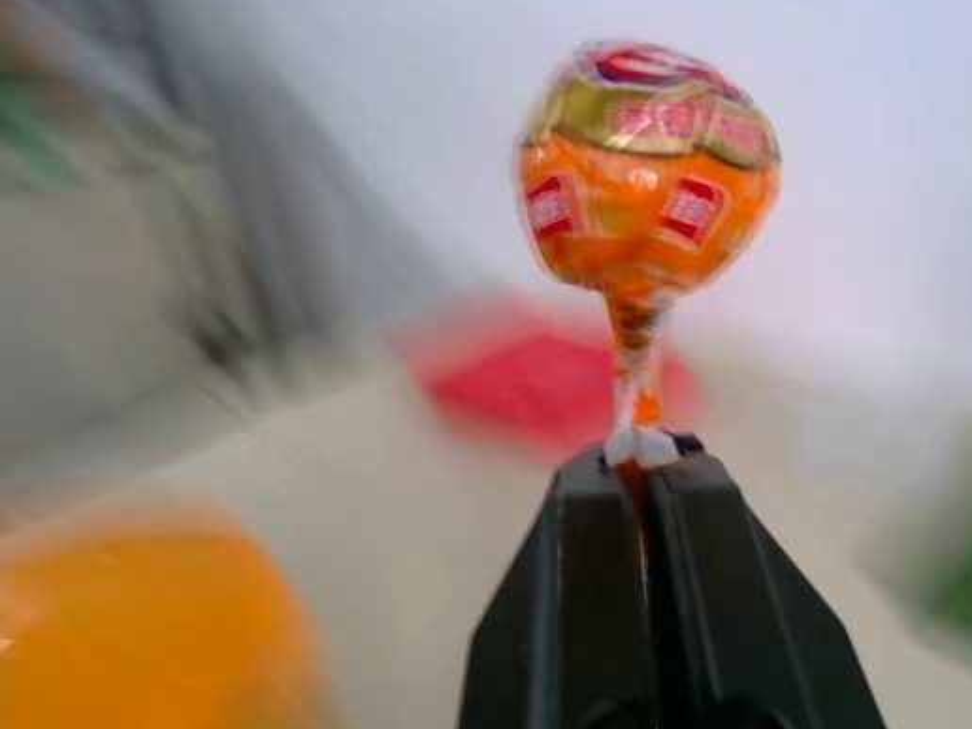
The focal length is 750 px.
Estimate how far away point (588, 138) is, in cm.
9.8
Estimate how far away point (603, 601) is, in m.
0.064
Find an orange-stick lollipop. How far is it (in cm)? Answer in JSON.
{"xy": [648, 161], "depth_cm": 9.6}
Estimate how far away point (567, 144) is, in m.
0.099
